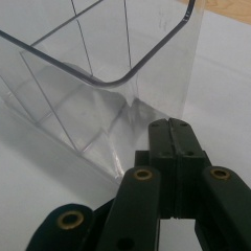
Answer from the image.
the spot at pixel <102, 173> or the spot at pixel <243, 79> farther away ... the spot at pixel <243, 79>
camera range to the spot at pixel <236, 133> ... 14.5 cm
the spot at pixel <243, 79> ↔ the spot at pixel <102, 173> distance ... 13.0 cm
